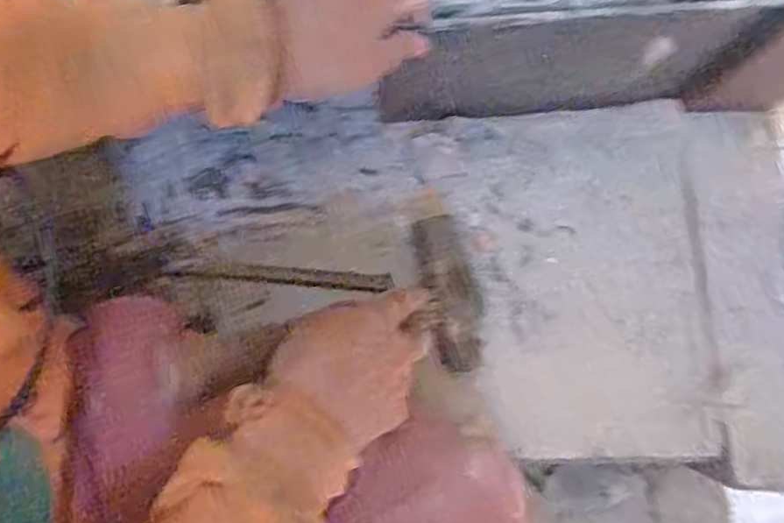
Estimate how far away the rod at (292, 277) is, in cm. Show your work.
Edges: (166, 266), (394, 284)
True span ≈ 19.2 cm
Apparent span = √((394 − 166)² + (284 − 266)²) = 229 px
Focal length ≈ 650 px
Distance from the camera = focal length × true span / apparent span = 650 × 19.2 / 229 = 54.5 cm
